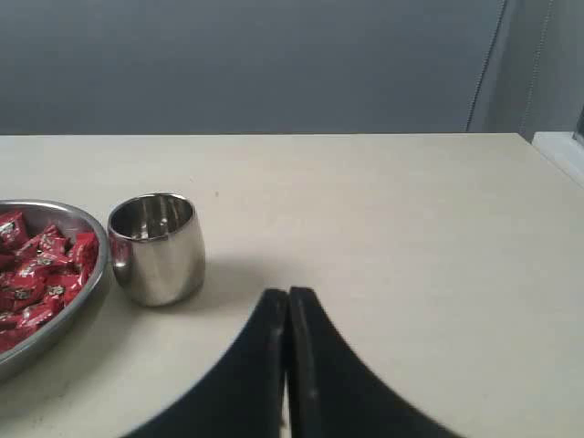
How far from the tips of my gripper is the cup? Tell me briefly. Right now, the cup is 235 millimetres from the gripper tips.
